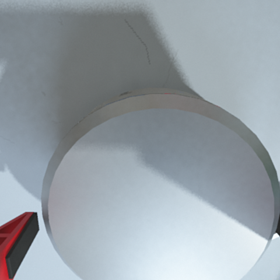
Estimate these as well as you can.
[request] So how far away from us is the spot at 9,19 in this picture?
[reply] 10.2 cm
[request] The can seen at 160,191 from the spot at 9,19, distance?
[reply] 9.3 cm
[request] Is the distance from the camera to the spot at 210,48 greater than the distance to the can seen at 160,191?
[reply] yes
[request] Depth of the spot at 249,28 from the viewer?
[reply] 10.5 cm
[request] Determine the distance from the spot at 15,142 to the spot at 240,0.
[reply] 11.4 cm
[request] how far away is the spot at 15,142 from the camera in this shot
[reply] 11.7 cm
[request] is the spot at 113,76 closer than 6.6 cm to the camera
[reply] no
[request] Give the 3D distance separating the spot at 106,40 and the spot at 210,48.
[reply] 4.3 cm
